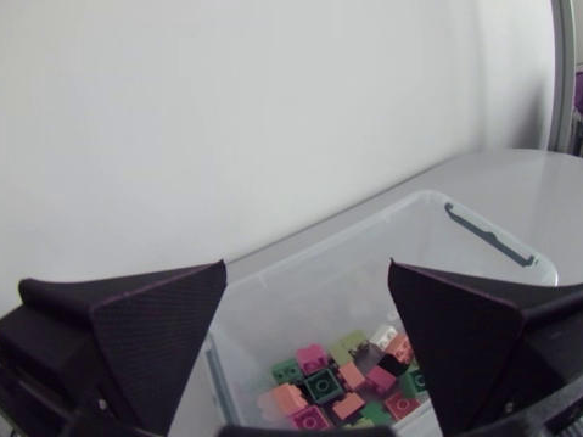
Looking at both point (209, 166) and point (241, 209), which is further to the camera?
point (241, 209)

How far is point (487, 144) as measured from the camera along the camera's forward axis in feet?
2.36

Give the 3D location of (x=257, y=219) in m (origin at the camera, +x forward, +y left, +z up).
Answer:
(0.538, 0.067, -0.003)

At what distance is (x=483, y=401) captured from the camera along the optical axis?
1.69 inches

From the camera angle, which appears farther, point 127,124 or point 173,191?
point 173,191

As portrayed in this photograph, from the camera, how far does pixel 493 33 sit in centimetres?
51.8

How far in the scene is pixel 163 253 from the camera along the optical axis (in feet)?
1.63

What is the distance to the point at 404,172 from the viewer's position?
625 mm

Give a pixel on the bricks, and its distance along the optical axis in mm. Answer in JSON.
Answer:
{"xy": [342, 375], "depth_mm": 283}

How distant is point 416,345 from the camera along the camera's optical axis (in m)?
0.08

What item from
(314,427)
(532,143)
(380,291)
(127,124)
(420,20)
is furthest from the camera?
(532,143)

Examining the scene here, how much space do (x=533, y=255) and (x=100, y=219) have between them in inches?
24.06

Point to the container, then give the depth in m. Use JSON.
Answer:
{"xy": [488, 236], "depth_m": 0.226}

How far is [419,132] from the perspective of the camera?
0.58 meters

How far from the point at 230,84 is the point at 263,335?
1.194ft

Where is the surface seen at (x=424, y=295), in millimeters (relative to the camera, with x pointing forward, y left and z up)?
(79, -42, -25)

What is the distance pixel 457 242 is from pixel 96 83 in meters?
0.54

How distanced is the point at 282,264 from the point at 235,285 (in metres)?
0.05

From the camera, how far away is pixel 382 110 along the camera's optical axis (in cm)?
52.1
